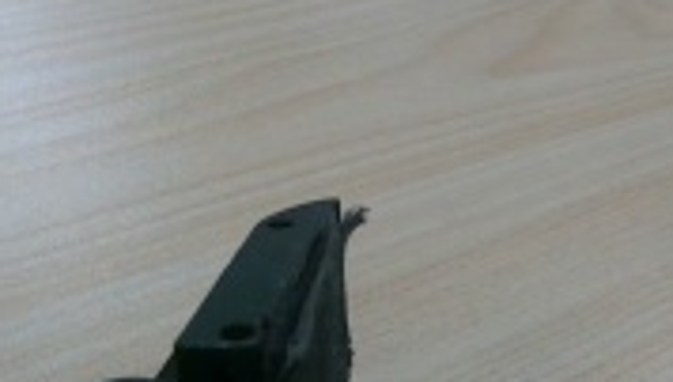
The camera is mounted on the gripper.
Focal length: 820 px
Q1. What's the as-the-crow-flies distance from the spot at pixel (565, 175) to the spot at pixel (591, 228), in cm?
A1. That's roughly 1.8 cm.

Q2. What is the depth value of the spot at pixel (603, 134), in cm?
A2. About 20.3 cm from the camera.

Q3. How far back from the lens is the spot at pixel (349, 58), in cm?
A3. 22.5 cm, roughly.

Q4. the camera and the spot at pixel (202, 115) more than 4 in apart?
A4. yes

